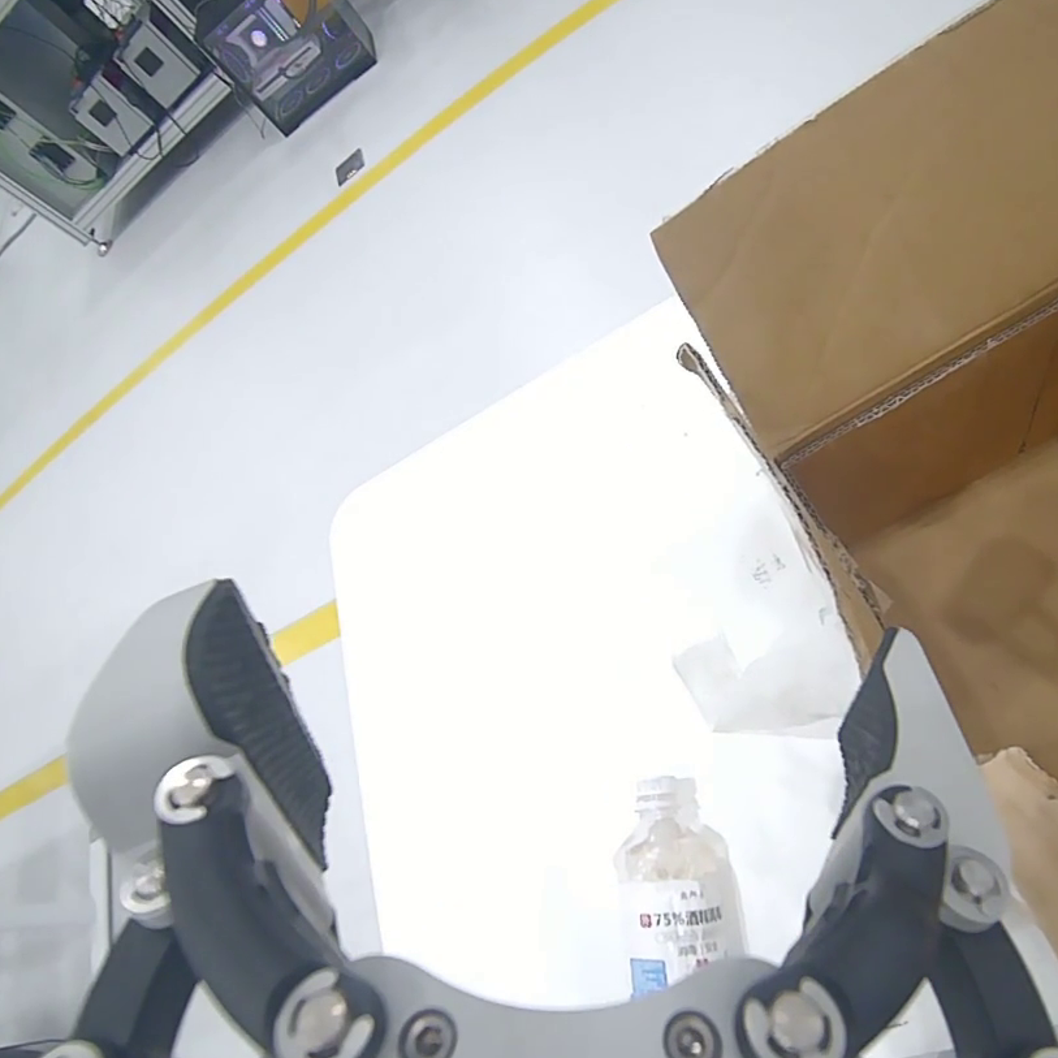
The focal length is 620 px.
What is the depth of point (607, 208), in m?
1.505
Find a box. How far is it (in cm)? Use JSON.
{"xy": [927, 294], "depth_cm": 27.3}
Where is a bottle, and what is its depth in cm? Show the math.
Position in the image: (677, 890)
Edge pixels: (619, 891), (733, 874)
Apparent size = √((733 − 619)² + (891 − 874)²) = 115 px
Actual size ≈ 8.0 cm
Depth = focal length × actual size ÷ apparent size = 620 × 8.0 ÷ 115 = 43.1 cm
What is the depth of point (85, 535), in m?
2.191
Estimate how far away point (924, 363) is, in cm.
28.8
